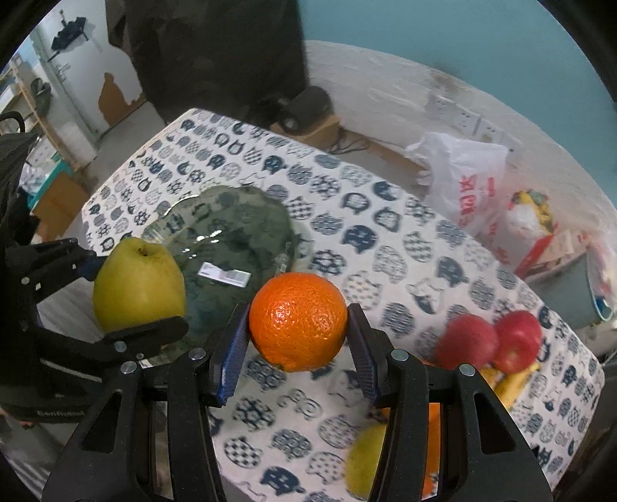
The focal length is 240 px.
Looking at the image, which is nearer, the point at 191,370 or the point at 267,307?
the point at 191,370

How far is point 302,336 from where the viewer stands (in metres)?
0.092

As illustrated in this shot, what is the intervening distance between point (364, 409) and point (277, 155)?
1.221 feet

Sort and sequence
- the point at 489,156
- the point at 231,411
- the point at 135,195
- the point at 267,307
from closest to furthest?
the point at 267,307 → the point at 231,411 → the point at 135,195 → the point at 489,156

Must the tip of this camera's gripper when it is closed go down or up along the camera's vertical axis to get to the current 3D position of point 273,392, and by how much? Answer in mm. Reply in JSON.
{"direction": "down", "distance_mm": 105}

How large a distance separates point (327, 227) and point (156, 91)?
2.750ft

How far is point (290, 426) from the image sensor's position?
19.2 centimetres

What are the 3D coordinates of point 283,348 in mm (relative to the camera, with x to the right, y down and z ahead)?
(-6, 41, 93)

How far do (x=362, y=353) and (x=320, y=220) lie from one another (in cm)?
23.5

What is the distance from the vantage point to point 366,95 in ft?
2.289

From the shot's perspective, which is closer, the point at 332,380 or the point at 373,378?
the point at 373,378

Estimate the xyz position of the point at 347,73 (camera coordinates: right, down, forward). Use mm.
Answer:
(177, -631, 669)

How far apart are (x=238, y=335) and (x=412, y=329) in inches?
8.12

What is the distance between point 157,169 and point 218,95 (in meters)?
0.366

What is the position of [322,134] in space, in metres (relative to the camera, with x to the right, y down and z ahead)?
(0.095, -0.443, 0.840)

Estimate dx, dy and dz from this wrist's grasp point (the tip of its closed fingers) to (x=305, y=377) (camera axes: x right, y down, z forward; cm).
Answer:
(0.6, 9.0, 8.4)

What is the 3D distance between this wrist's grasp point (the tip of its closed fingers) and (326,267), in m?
0.135

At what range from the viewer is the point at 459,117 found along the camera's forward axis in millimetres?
508

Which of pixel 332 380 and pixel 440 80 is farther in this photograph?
pixel 440 80

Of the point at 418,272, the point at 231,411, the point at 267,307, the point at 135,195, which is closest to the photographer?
the point at 267,307

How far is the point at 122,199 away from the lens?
40.5 centimetres

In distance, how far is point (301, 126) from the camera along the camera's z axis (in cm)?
76.7

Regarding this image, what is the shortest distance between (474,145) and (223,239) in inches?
26.62

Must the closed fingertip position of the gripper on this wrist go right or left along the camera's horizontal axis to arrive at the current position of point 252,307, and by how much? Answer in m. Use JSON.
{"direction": "left", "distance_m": 0.022}

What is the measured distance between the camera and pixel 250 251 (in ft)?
1.005

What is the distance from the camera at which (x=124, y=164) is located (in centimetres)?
44.8

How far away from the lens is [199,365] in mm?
70
